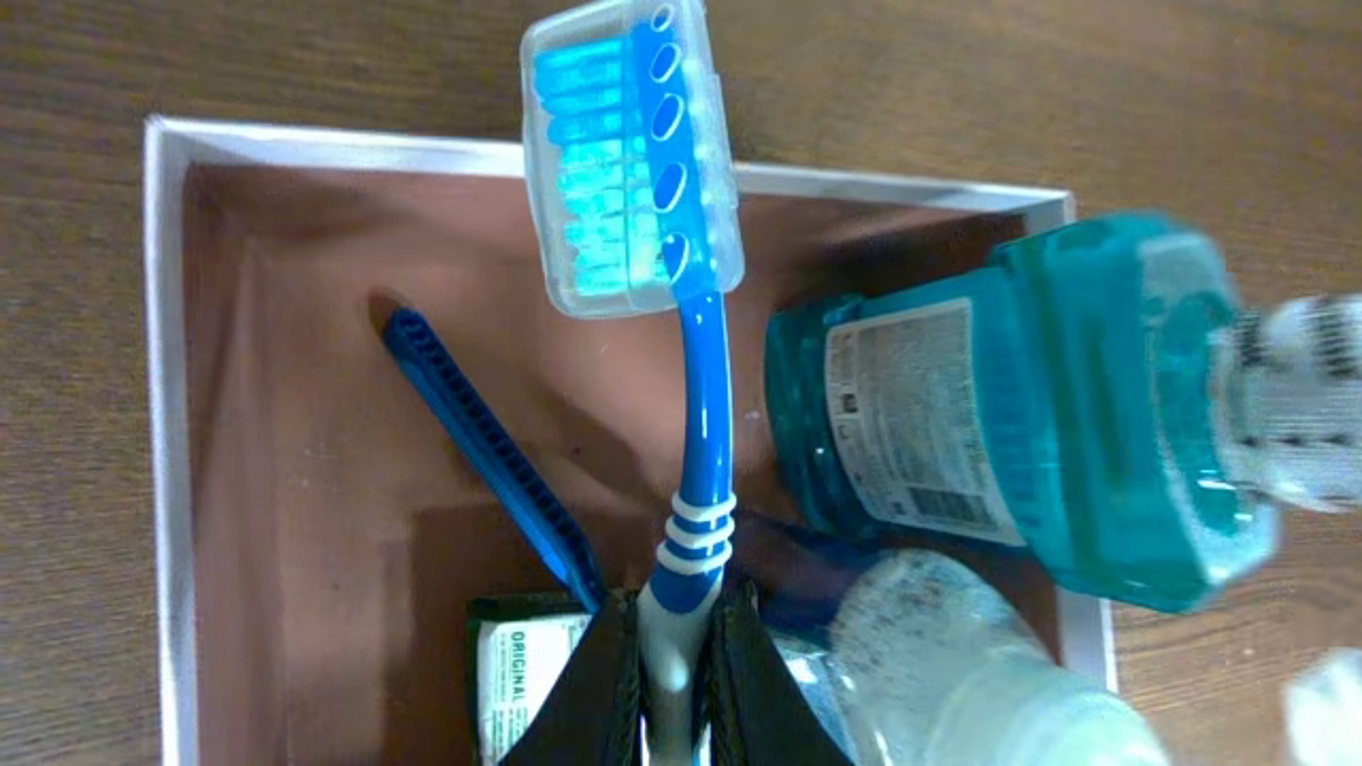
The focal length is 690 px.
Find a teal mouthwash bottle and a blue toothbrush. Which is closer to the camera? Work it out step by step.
Teal mouthwash bottle: at (1052, 403), depth ≈ 13.8 cm
Blue toothbrush: at (626, 135), depth ≈ 8.0 cm
Comparison: 8.0 < 13.8
Answer: blue toothbrush
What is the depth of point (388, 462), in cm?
19.5
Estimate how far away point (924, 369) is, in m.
0.164
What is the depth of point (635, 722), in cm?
8.1
